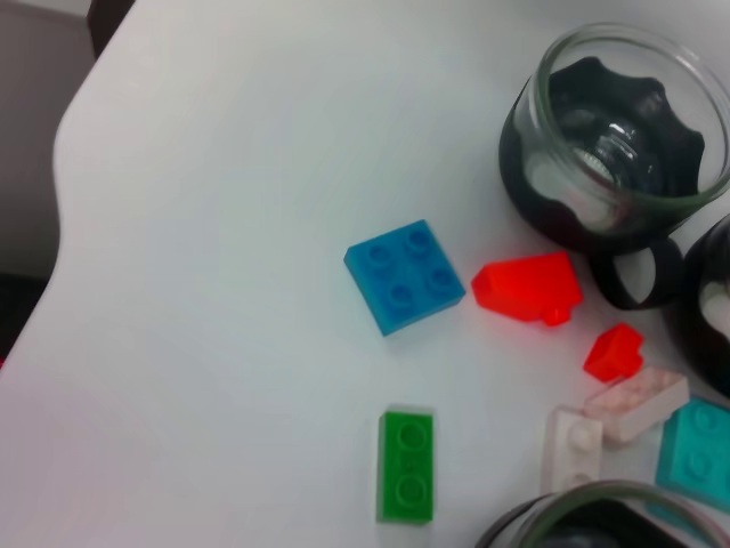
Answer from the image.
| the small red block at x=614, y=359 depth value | 24.0 cm |
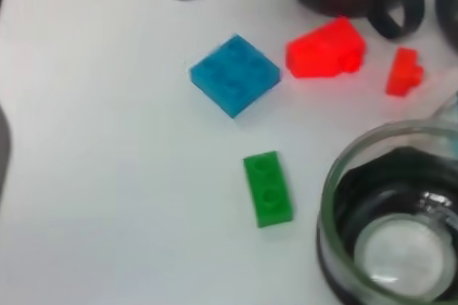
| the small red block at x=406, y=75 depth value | 30.4 cm |
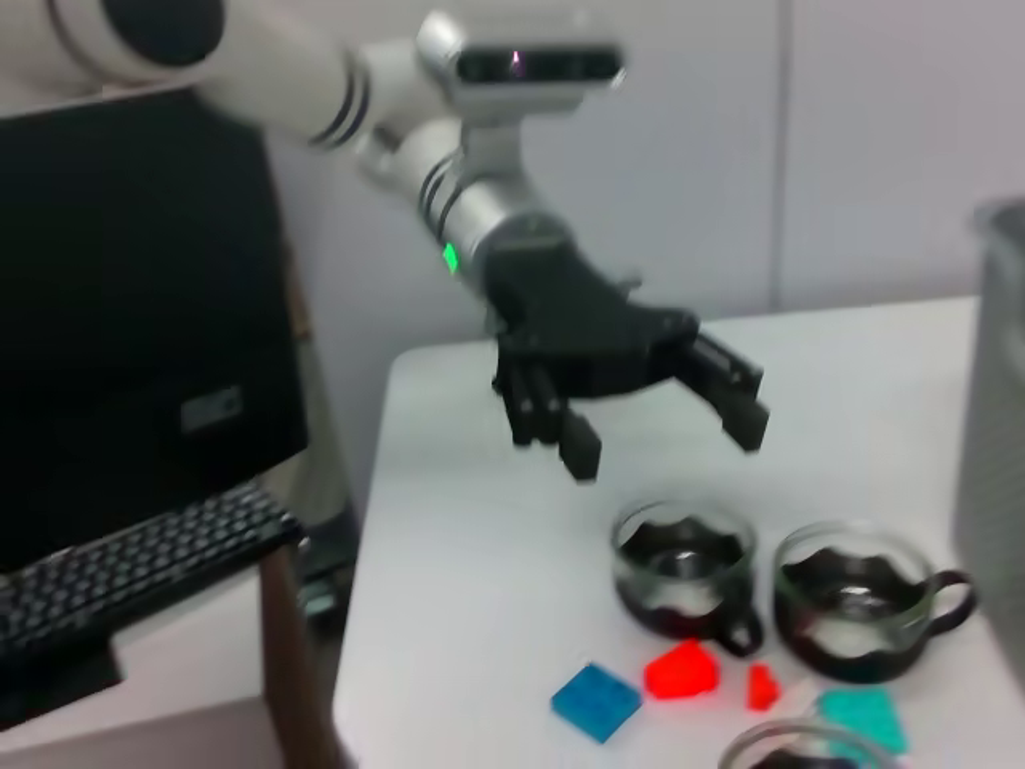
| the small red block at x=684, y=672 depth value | 47.6 cm |
